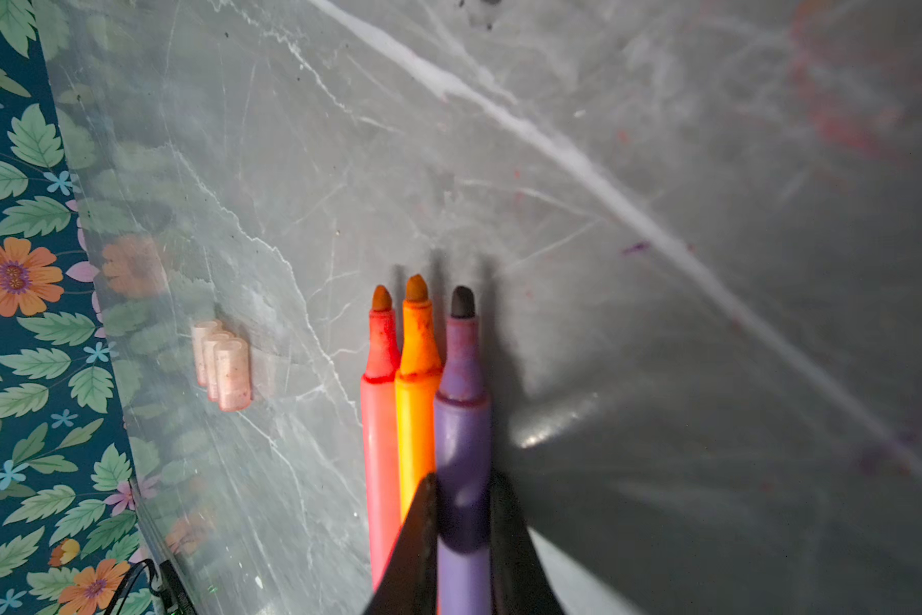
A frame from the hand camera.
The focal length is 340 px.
[request] hand lined up w/ the orange pen at column 415, row 415 to within 45 millimeters?
1: Yes 2: No
[reply] 1
[request] Find the gripper displacement, left-right and up-down in the camera view, that aligns it with the purple pen at column 462, row 426.
1: right: 1 millimeter; down: 24 millimeters 2: right: 1 millimeter; up: 24 millimeters
[reply] 2
[request] How far past the fingertips, in the pointing direction, is the orange pen at column 415, row 415? Give it in mm.
[reply] 9 millimeters.
